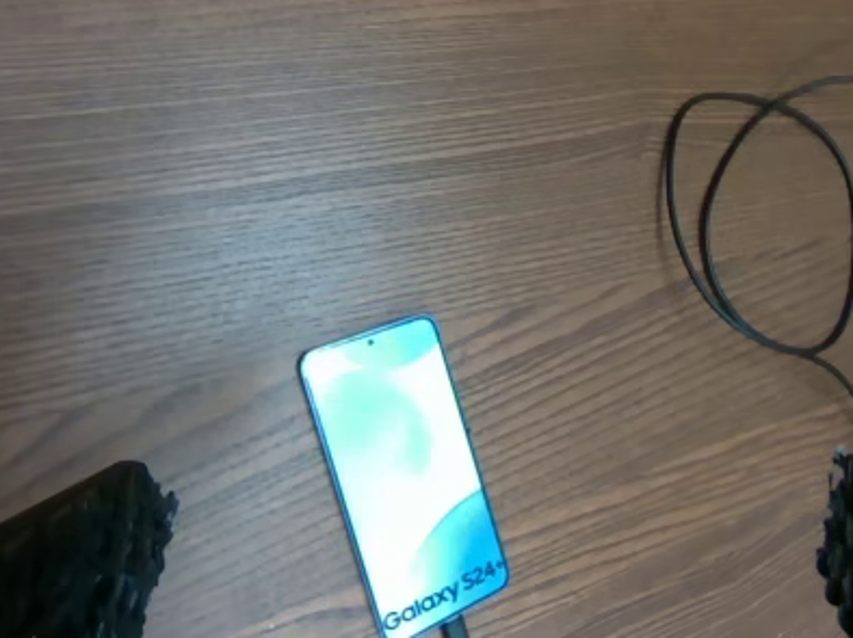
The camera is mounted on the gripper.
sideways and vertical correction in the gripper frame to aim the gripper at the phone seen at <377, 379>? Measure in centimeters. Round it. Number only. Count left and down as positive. (6, 15)
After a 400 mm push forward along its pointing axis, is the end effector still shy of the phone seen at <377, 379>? no
